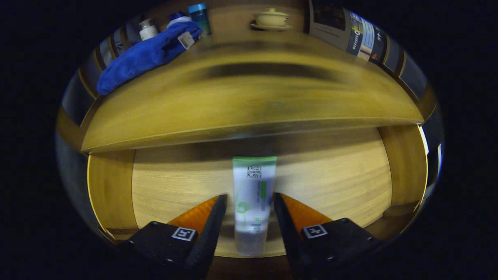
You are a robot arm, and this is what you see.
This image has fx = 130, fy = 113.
- More than 7 centimetres between the camera and the pulled-open drawer at (x=335, y=185)?
- yes
- What's the spatial distance between point (x=157, y=176) and the pulled-open drawer at (x=335, y=185)?
- 25.9 centimetres
- Where along the depth axis is point (x=154, y=170), counting from the camera?
- 16.6 centimetres
- Where along the depth axis is point (x=321, y=156), counting from the camera?
- 15.9 centimetres
- Let me know the depth of point (x=145, y=175).
- 16.3 centimetres
- Please tell me the depth of point (x=352, y=156) as seen from the camera.
- 15.5 centimetres
- Distance, point (x=142, y=166) to point (x=145, y=175)?
- 2.0 centimetres
- What's the depth of point (x=316, y=162) in this frame?
- 15.7 centimetres
